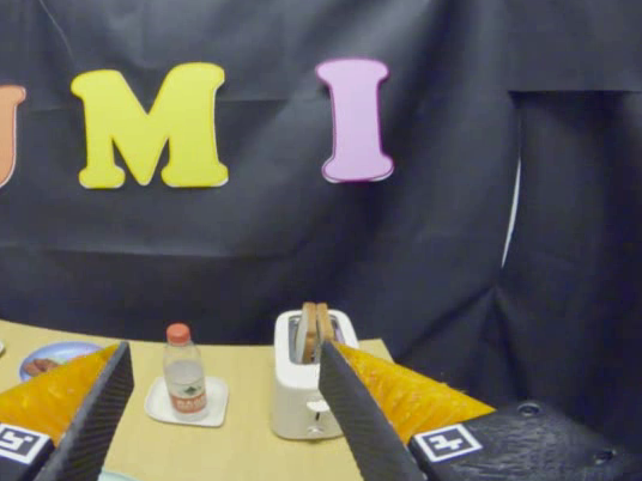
Let me check the distance from point (379, 251) to point (44, 369). Answer in inches. Roughly is fine. 29 inches
How far does the camera sit from point (44, 369), in inches? Roughly is fine. 21 inches
Can you tell if point (248, 7) is more than 17 inches away from the camera? (Y/N) Y
Estimate how far point (519, 377) lies from point (244, 201) in the physical scene. Answer in inches. Roughly is fine. 31 inches
How far into the scene is point (379, 251), counting from the camera, in inches? Roughly is fine. 35 inches
How far does point (519, 377) lie from the point of view of this shot, in inches? Roughly is fine. 30 inches
Along the viewing direction, how far away is point (133, 108), in inches? Roughly is fine. 27 inches
In this image, is point (244, 201) over 13 inches away from the camera? (Y/N) Y
